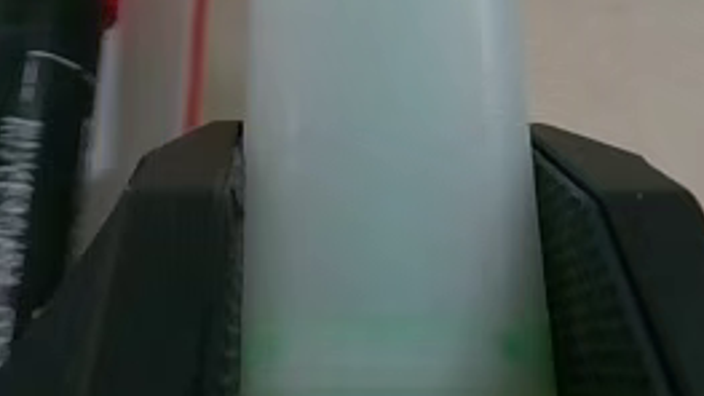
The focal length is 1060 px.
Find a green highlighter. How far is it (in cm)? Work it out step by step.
Pixel: (378, 247)
Opposite edges: (247, 193), (534, 193)
Apparent size = 534 - 247 = 287 px
True size ≈ 2.3 cm
Depth = focal length * true size / apparent size = 1060 * 2.3 / 287 = 8.5 cm
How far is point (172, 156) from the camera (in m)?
0.087
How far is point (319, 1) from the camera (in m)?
0.095
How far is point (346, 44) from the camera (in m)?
0.093
